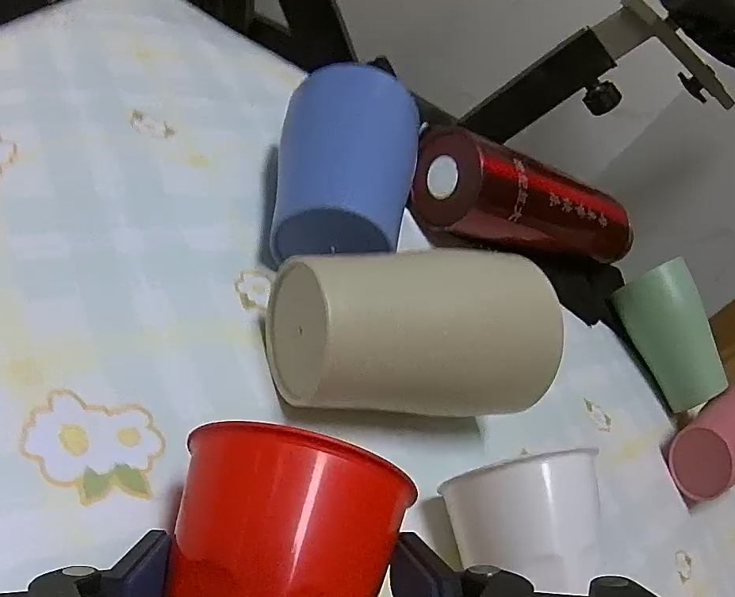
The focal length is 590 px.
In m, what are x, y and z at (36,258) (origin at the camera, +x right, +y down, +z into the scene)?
(-0.122, -0.019, 0.197)

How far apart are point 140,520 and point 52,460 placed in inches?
1.30

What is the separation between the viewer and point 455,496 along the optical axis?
0.650 ft

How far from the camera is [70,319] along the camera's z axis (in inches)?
7.43

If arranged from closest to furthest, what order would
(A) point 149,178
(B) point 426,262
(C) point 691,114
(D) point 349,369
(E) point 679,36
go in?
(D) point 349,369
(B) point 426,262
(A) point 149,178
(E) point 679,36
(C) point 691,114

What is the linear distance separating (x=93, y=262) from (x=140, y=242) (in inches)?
0.99

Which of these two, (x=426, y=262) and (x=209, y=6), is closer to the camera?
(x=426, y=262)

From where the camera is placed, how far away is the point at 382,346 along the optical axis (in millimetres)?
196

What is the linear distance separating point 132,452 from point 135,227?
0.340 ft

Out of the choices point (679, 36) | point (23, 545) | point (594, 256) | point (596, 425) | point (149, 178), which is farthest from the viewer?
point (679, 36)

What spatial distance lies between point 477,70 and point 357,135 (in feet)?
2.783

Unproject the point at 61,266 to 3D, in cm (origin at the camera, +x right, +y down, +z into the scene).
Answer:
(-11.3, -1.5, 20.0)

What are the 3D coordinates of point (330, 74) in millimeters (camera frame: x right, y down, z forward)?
(-16, -114, 285)

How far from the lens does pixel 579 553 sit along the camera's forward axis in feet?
0.600

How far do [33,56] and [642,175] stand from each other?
943mm

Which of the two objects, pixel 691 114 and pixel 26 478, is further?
pixel 691 114

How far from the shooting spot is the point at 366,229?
0.783 feet

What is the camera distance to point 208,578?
112mm

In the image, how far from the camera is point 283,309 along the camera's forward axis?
0.215m

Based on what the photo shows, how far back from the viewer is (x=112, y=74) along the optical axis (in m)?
0.300

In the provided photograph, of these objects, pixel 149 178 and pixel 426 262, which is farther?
pixel 149 178

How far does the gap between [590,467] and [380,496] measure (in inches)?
4.31

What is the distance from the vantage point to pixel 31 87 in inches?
10.20
